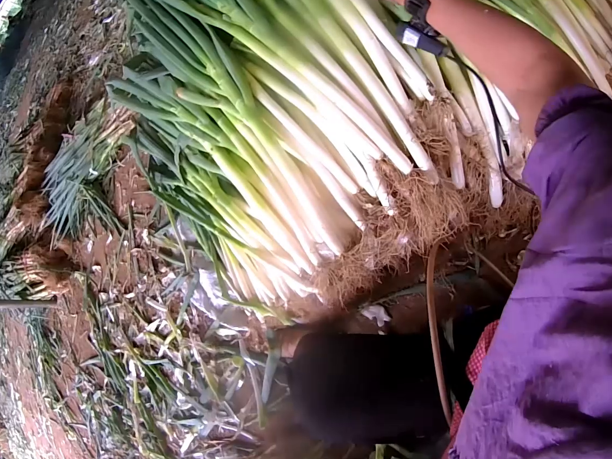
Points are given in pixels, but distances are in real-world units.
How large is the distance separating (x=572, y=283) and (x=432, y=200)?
0.354 m

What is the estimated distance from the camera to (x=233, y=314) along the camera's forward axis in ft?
3.837

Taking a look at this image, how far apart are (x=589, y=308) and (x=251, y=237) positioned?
29.41 inches

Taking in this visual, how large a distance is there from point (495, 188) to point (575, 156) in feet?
1.579

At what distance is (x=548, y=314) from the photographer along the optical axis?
0.176 meters

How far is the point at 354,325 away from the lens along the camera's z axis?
3.005 feet

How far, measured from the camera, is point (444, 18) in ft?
0.981

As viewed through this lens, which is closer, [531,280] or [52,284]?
[531,280]

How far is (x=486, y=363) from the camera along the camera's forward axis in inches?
9.22

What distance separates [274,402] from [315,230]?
0.764 metres

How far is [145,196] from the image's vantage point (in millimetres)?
1585

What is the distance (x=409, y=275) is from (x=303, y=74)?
63.8 cm

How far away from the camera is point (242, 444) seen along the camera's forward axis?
3.788ft

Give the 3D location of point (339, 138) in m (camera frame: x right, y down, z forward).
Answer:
(0.057, -0.157, 0.561)

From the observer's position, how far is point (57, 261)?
195.2 centimetres

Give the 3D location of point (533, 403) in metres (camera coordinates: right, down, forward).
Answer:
(0.151, 0.117, 0.161)

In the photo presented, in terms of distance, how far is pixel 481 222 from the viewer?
0.668 metres

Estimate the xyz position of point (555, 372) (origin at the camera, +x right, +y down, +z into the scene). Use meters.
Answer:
(0.160, 0.092, 0.154)

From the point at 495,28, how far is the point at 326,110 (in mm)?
329
